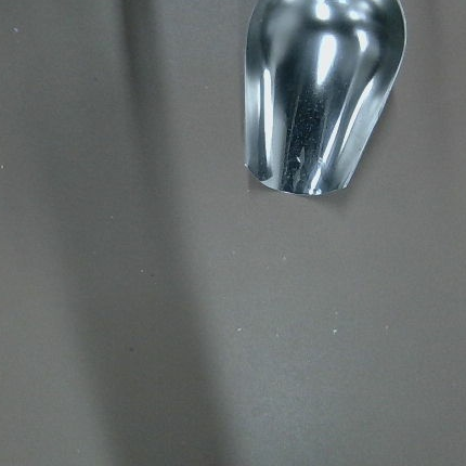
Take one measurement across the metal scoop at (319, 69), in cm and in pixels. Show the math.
True span ≈ 9.5 cm
Endpoints: (246, 67), (396, 73)
Span in pixels = √((396 - 246)² + (73 - 67)²) = 150 px
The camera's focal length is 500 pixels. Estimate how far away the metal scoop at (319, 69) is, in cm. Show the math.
Depth = focal length × true span / span in pixels = 500 × 9.5 / 150 = 31.7 cm
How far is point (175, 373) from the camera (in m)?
0.359
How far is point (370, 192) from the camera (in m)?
0.347
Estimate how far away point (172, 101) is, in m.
0.347
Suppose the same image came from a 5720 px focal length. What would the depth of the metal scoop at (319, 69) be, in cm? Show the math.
Depth = focal length × true span / span in pixels = 5720 × 9.5 / 150 = 362.3 cm
